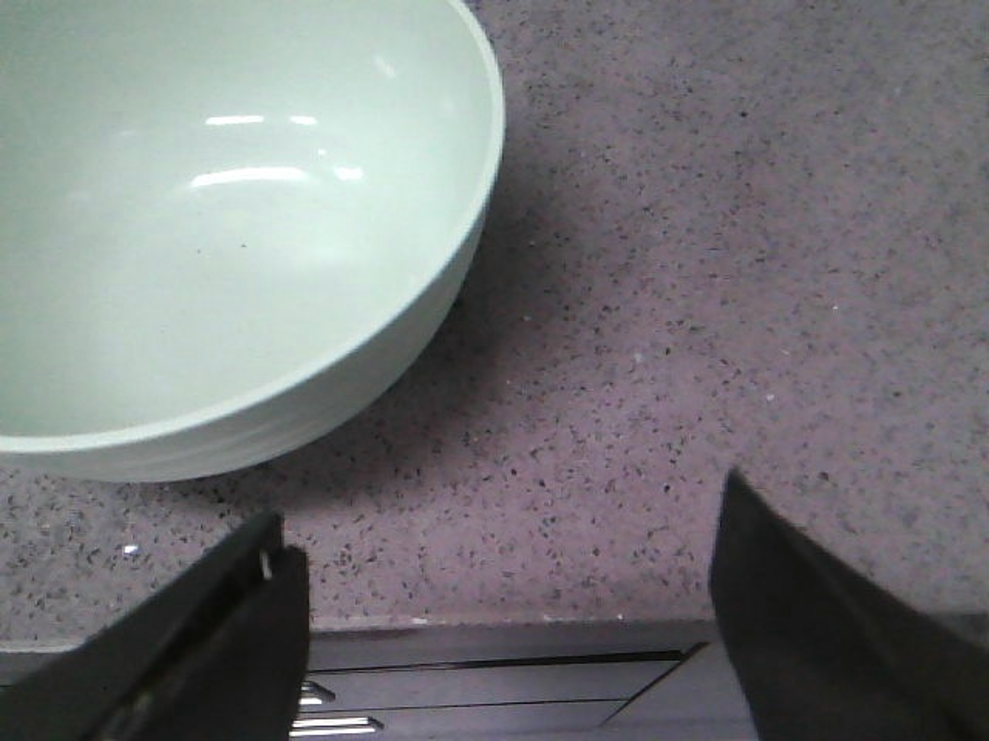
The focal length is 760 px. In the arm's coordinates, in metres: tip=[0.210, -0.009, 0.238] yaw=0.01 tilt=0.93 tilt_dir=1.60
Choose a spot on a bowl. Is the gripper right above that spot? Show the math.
Bowl: at (244, 184)
Where the gripper would land: (523, 699)
Error right in the picture ≈ -0.103 m
Error up in the picture ≈ 0.188 m
Picture right, in the arm's axes = (cos(yaw), sin(yaw)) = (cos(0.01), sin(0.01)) = (1.000, 0.010)
Picture up, in the arm's axes = (-sin(yaw), cos(yaw)) = (-0.010, 1.000)
Move = error right × picture right + error up × picture up = -0.103 × (1.000, 0.010) + 0.188 × (-0.010, 1.000) = (-0.105, 0.187) m
Target = tip + move = (0.210, -0.009) + (-0.105, 0.187) = (0.105, 0.178) m
Distance to move = √((-0.105)² + 0.187²) = 0.214 m
Lined up (within 0.02 m)? 0.214 ≥ 0.02, so no
